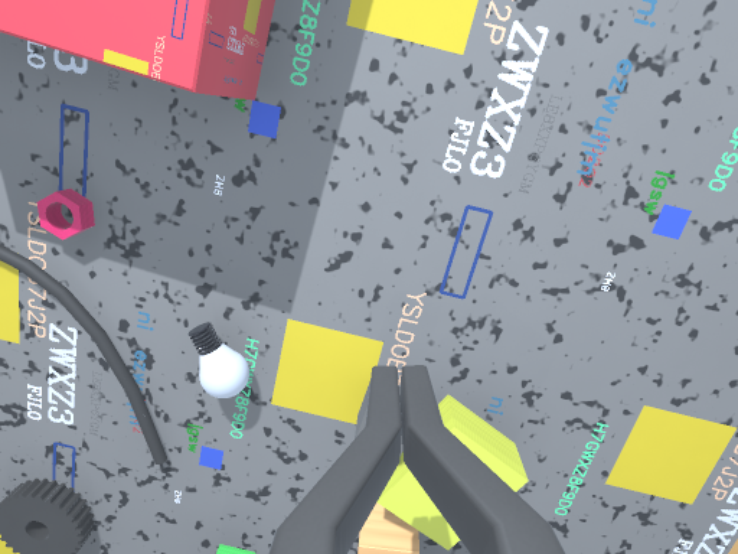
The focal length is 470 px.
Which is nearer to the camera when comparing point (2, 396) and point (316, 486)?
point (316, 486)

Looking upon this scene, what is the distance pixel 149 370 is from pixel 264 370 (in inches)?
2.42

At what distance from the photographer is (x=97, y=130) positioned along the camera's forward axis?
0.211 m

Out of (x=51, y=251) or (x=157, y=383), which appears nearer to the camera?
(x=51, y=251)

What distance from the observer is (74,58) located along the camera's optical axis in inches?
7.93

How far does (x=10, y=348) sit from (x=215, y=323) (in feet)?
0.371

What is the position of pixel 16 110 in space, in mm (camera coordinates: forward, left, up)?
(210, 156, 74)

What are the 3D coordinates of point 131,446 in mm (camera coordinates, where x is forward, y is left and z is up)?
(265, 133, -95)

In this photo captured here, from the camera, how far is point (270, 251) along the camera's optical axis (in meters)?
0.224

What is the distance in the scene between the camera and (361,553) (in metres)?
0.239

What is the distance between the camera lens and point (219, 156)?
211 mm

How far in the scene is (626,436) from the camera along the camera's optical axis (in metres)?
0.244

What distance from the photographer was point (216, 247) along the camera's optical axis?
0.737 feet

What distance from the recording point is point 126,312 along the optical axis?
9.38 inches

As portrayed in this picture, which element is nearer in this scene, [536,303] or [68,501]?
[536,303]

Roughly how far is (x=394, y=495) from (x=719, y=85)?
22.8 cm

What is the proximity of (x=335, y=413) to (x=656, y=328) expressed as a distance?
6.45 inches
